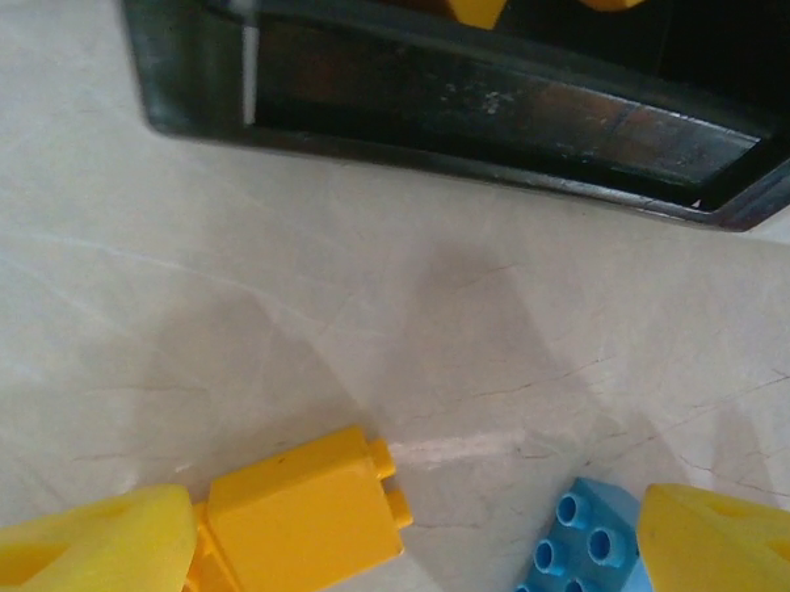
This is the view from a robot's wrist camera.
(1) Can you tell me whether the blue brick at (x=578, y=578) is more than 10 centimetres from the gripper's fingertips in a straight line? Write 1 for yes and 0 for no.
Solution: 0
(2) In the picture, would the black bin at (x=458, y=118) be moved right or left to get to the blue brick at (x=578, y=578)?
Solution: Right
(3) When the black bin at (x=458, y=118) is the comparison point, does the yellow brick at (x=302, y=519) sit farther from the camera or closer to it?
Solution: Farther
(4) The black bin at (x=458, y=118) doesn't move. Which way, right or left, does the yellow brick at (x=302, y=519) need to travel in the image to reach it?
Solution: Right
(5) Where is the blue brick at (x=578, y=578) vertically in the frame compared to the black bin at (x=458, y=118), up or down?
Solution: Down
